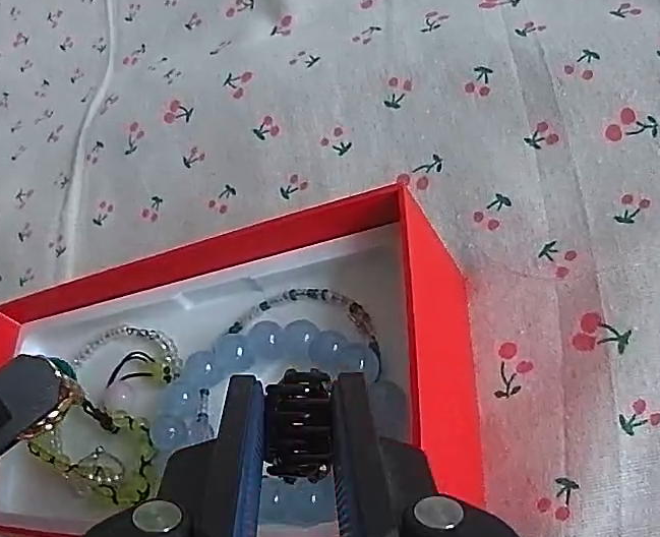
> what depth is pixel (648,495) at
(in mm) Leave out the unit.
146
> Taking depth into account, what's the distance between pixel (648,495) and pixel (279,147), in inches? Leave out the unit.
8
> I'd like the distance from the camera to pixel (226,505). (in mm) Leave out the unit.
84
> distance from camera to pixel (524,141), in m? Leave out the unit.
0.21
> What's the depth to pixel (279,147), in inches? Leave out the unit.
10
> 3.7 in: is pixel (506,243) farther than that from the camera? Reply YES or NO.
YES.
